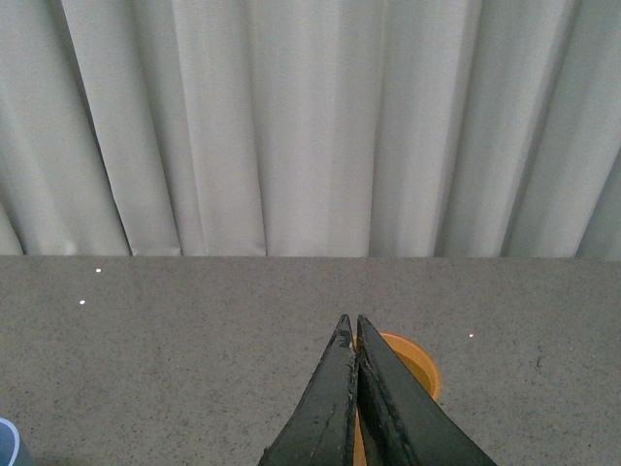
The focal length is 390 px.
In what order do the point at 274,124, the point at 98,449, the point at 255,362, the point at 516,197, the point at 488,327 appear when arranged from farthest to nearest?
1. the point at 516,197
2. the point at 274,124
3. the point at 488,327
4. the point at 255,362
5. the point at 98,449

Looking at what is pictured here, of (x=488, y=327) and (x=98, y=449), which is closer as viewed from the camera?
(x=98, y=449)

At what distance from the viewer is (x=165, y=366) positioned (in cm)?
43.8

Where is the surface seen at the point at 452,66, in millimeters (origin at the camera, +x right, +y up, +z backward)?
(184, 223, -499)

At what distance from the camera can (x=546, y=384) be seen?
0.415 m

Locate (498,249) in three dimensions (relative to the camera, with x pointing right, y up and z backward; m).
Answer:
(0.318, -0.019, -0.652)

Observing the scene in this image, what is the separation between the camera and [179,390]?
40.9 centimetres

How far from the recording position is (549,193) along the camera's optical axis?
624mm

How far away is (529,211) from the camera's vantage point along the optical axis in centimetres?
65.4

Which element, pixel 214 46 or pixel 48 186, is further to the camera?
pixel 48 186

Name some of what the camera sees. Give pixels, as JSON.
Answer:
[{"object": "cup", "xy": [8, 443]}]

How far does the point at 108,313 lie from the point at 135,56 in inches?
13.25

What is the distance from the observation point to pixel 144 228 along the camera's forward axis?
60.4 centimetres

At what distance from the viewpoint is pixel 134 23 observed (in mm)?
476

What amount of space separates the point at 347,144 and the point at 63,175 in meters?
0.417

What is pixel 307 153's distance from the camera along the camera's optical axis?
1.827ft

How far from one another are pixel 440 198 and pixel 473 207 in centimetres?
7.8

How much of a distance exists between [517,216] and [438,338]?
319 millimetres
